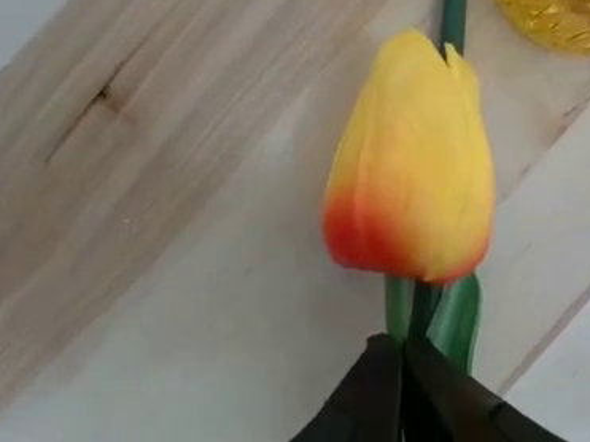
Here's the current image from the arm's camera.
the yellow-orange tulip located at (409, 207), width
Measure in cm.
2.9 centimetres
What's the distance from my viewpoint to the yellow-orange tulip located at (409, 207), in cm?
9.2 centimetres
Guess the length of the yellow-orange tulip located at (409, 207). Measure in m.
0.043 metres
